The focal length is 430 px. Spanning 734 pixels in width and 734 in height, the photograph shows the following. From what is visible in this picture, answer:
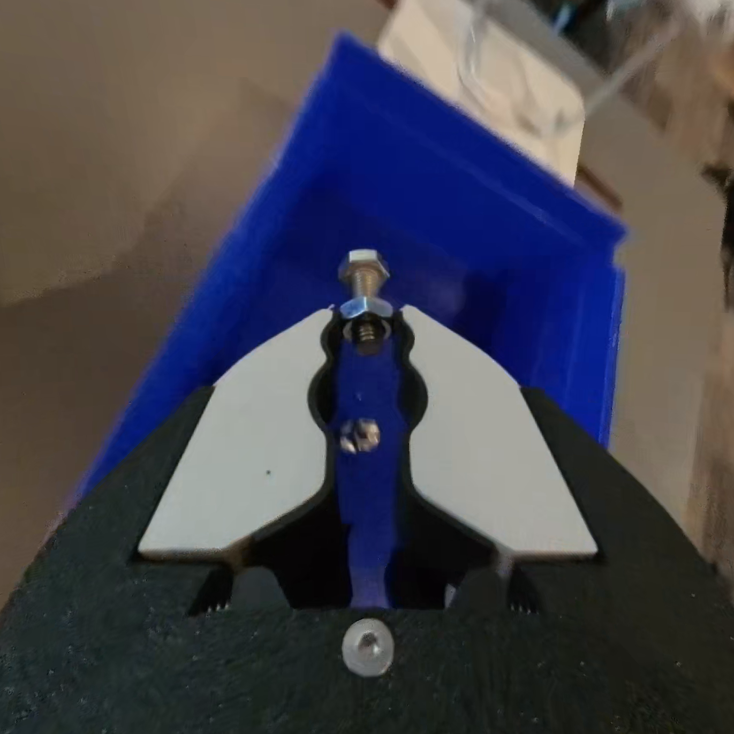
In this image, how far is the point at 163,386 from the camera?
157 millimetres

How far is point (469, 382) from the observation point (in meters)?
0.095

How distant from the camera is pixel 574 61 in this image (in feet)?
1.599

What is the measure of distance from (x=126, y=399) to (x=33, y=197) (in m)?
0.125

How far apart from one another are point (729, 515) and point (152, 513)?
1.968 m

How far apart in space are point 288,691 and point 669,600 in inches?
1.92

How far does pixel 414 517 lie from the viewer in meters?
0.071

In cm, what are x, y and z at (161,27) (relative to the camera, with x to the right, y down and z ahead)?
(-14.3, -23.6, 29.0)

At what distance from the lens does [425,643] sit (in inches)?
1.96

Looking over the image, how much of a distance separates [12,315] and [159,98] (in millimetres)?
168

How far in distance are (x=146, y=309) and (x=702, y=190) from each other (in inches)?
25.45

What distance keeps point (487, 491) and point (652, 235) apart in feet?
1.706

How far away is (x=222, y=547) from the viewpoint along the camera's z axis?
2.50 inches

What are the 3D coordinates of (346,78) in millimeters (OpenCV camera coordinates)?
(-12, -161, 233)

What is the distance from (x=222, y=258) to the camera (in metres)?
0.164

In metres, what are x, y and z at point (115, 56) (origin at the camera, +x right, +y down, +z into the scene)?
(-0.164, -0.202, 0.272)

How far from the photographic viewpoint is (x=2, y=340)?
21.9 cm

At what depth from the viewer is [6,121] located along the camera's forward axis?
0.240 metres
